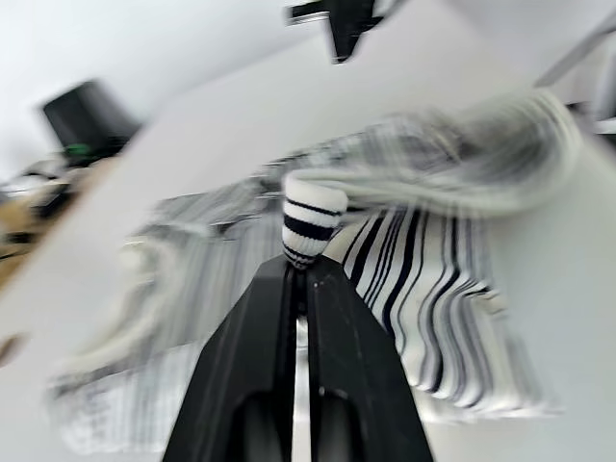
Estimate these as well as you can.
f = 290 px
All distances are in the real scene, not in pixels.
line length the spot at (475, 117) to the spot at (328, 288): 9in
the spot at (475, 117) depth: 9in
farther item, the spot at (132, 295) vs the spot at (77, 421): The spot at (132, 295)
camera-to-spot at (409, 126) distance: 10in
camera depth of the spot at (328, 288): 3in
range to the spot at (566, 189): 7in
